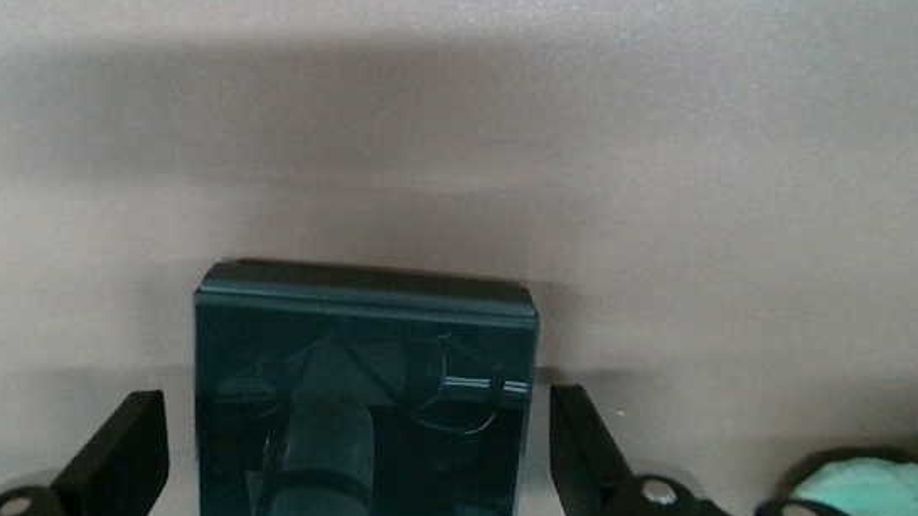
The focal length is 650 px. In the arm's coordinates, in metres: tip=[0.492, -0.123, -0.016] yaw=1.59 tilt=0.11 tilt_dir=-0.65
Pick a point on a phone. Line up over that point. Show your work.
Phone: at (366, 432)
Going straight down, the gripper lands at: (358, 400)
Error right in the image ~ 0.005 m
Error up in the image ~ 0.009 m, after correcting for the viewing angle (in raw pixels, the point is below the landing spot)
Image right, in the arm's axes = (cos(yaw), sin(yaw)) = (cos(1.59), sin(1.59)) = (-0.019, 1.000)
Image up, in the arm's axes = (-sin(yaw), cos(yaw)) = (-1.000, -0.019)
Move = error right * image right + error up * image up = 0.005 * (-0.019, 1.000) + 0.009 * (-1.000, -0.019) = (-0.009, 0.005) m
New position = tip + move = (0.492, -0.123) + (-0.009, 0.005) = (0.483, -0.118) m
Length of the move = sqrt((-0.009)**2 + 0.005**2) = 0.010 m
Lined up before the move (within 0.02 m)? 0.010 < 0.02, so yes
